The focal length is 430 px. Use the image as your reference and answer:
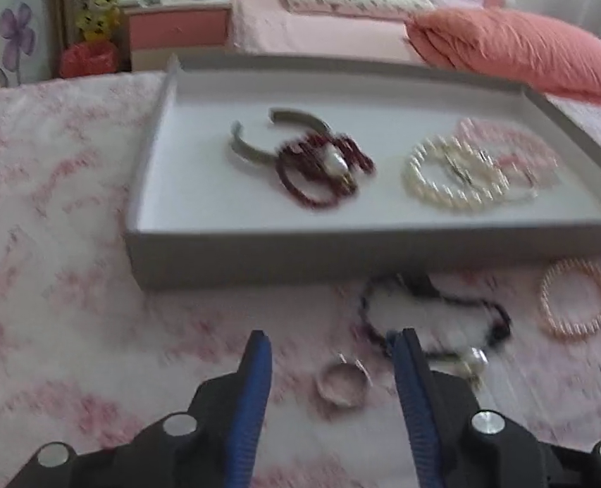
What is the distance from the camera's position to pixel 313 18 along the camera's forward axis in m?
1.522

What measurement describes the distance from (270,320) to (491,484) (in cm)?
12.9

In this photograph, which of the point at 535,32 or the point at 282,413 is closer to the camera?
the point at 282,413

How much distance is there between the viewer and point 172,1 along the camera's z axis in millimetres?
1588

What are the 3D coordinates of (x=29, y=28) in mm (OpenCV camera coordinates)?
(-1159, -886, 1387)

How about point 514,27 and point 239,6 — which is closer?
point 514,27

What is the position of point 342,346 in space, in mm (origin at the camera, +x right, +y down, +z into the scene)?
(17, 42, 175)

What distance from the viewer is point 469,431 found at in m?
0.071

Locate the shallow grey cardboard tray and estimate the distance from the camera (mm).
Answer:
(378, 254), 188 mm

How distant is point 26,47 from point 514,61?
1.806 meters

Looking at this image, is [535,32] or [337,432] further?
[535,32]

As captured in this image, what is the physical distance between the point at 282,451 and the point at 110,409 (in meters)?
0.066

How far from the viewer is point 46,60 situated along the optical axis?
1.619 m

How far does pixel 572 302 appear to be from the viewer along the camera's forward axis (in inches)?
7.94

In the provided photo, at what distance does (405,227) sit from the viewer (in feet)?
0.586

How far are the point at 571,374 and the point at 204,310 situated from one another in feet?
0.563

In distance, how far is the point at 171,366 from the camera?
161 mm

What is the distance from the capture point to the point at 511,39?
3.391 ft
